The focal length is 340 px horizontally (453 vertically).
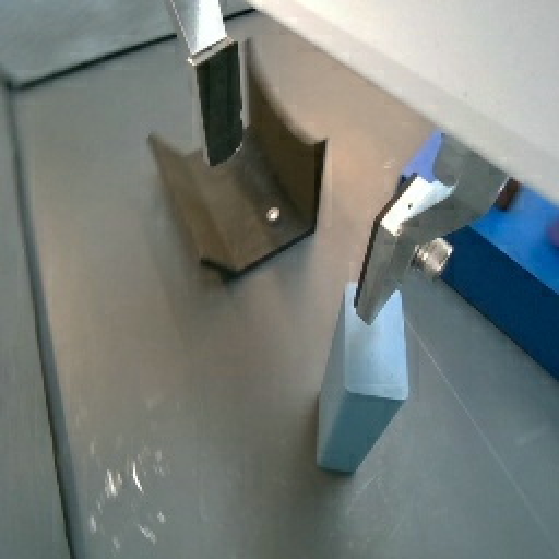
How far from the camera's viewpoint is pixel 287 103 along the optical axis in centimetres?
38.2

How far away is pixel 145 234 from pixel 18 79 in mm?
253

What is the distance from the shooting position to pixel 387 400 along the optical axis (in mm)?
136

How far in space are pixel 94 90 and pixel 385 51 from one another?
420 mm

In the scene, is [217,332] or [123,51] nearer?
[217,332]

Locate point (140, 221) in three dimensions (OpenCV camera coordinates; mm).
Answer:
(-119, -39, 306)

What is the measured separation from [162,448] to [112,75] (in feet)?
1.14

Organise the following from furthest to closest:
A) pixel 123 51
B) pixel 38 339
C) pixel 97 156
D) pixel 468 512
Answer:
pixel 123 51
pixel 97 156
pixel 38 339
pixel 468 512

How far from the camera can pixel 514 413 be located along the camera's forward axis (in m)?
0.23

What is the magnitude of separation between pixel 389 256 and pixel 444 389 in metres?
0.16

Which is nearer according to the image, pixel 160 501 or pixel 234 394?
pixel 160 501

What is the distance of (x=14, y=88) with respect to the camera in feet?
1.29

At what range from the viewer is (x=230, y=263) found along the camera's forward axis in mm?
273

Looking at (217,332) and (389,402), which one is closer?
(389,402)

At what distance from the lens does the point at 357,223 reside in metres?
0.31

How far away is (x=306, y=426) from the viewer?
8.99 inches

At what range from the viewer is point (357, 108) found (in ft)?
1.24

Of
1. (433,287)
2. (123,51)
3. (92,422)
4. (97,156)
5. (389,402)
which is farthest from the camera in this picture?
(123,51)

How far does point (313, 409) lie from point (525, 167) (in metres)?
0.20

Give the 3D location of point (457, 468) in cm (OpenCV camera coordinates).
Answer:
(11.9, 9.1, 21.7)

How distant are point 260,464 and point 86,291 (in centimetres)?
17.4

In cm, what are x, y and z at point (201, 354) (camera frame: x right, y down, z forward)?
(-5.2, 4.2, 25.1)

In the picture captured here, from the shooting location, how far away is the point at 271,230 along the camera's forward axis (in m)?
0.29
